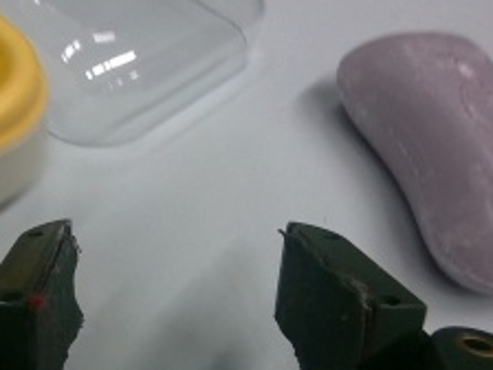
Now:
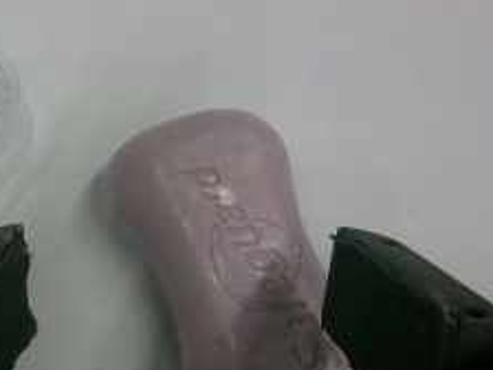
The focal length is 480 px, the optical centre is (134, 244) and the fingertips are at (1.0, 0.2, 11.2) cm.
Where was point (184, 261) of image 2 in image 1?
[436, 110]
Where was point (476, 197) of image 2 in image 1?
out of view
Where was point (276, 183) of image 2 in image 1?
out of view
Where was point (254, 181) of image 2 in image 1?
[485, 67]
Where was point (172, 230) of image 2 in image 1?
[422, 89]
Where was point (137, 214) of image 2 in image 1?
[384, 82]
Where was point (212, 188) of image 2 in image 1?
[452, 65]
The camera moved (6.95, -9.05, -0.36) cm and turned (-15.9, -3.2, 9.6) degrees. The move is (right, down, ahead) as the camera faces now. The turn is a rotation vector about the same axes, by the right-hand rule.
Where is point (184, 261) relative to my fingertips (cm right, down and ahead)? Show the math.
Match in image 1: (436, 110)
Lens distortion: small
With the camera's turn undone = (436, 110) rotated by (15.9, 3.2, -9.6) degrees = (480, -124)
Parallax in y = -124 - 261 = -385 px
Pixels from centre = -124 - 244 = -368 px
Depth = (focal length * move down - pixels from centre * move ahead) / parallax = (480 * (-9.05) - (-368) * (-0.36)) / (-385) = (-4344 - 132.48) / (-385) = -4476.48 / (-385) = 11.6 cm
Right of the camera = (x - centre x) * depth / focal length = (184 - 134) * 11.6 / 480 = 1.2 cm
Down from the camera = (y - centre y) * depth / focal length = (261 - 244) * 11.6 / 480 = 0.4 cm
Offset = (right, down, depth) - fingertips = (1.2, 0.4, 11.6) - (1.0, 0.2, 11.2) = (0.2, 0.2, 0.4) cm
Between the fingers? yes
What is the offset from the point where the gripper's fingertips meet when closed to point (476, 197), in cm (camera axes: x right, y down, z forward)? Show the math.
Match in image 1: out of view, so can't triangulate
Depth: about 15.1 cm
Right of the camera = (x - centre x) * depth / focal length = (476 - 134) * 15.1 / 480 = 10.8 cm
Down from the camera = (y - centre y) * depth / focal length = (197 - 244) * 15.1 / 480 = -1.5 cm
Offset = (right, down, depth) - fingertips = (10.8, -1.5, 15.1) - (1.0, 0.2, 11.2) = (9.8, -1.7, 3.9) cm
Between the fingers? no
